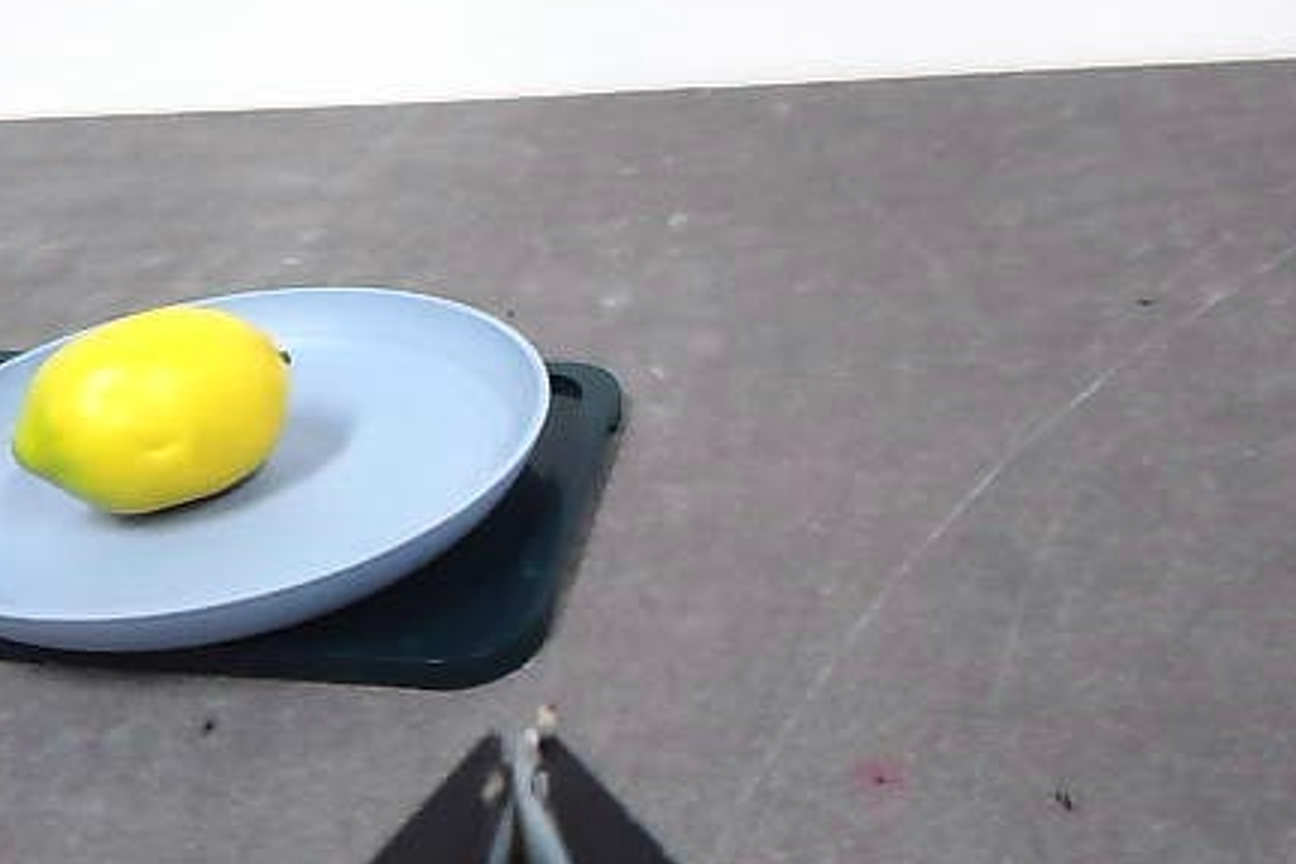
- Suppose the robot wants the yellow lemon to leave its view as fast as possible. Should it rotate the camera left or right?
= right
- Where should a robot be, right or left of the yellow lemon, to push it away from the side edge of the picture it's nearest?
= left
